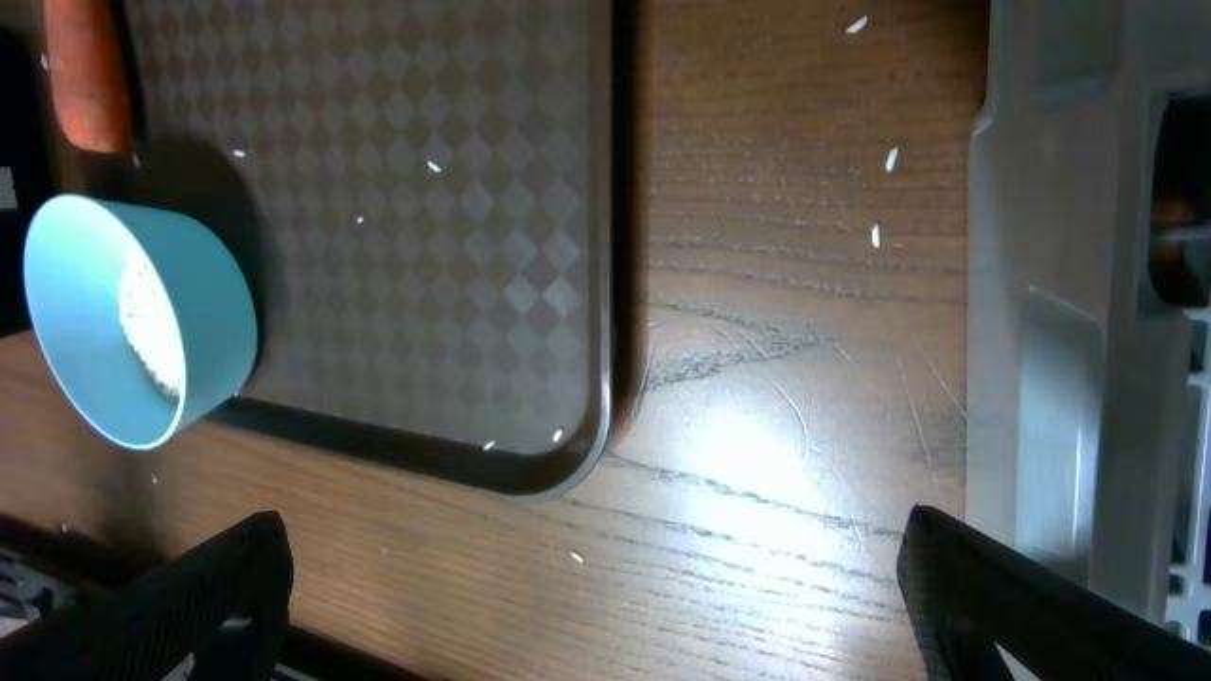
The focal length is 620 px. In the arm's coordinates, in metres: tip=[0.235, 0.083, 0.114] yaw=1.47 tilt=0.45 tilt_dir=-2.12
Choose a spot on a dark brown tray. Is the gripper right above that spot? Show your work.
Dark brown tray: pixel (375, 131)
Where the gripper would land: (753, 360)
Error right in the image ≈ -0.155 m
Error up in the image ≈ 0.079 m
Image right, in the arm's axes = (cos(yaw), sin(yaw)) = (cos(1.47), sin(1.47)) = (0.101, 0.995)
Image up, in the arm's axes = (-sin(yaw), cos(yaw)) = (-0.995, 0.101)
Move = error right × image right + error up × image up = -0.155 × (0.101, 0.995) + 0.079 × (-0.995, 0.101) = (-0.094, -0.146) m
Target = tip + move = (0.235, 0.083) + (-0.094, -0.146) = (0.141, -0.063) m
Distance to move = √((-0.094)² + (-0.146)²) = 0.174 m
Lined up (within 0.02 m)? 0.174 ≥ 0.02, so no
